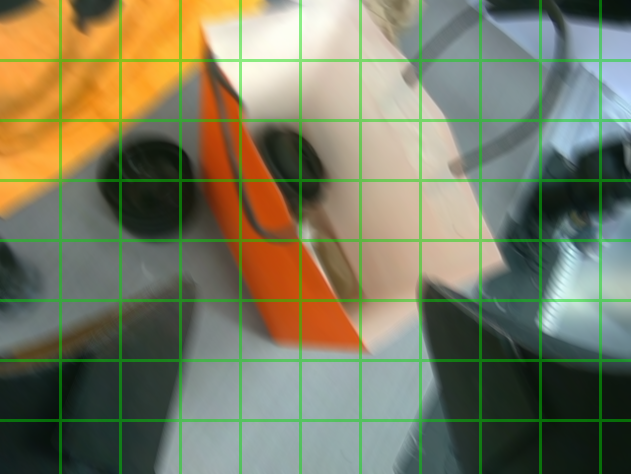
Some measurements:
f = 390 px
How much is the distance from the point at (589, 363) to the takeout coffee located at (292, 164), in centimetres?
approximately 32.0 centimeters
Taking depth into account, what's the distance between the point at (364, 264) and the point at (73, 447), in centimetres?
approximately 37.4 centimeters
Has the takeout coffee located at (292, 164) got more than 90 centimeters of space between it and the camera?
no
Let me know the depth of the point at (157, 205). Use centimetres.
approximately 38.7 centimeters
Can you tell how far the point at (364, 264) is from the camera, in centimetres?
approximately 43.3 centimeters
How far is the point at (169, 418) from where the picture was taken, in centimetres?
approximately 12.2 centimeters
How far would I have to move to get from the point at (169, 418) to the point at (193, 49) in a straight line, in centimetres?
approximately 50.5 centimeters
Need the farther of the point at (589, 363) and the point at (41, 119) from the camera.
the point at (41, 119)
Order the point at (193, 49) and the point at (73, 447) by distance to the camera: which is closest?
the point at (73, 447)
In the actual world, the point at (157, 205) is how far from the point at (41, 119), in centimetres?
approximately 15.0 centimeters
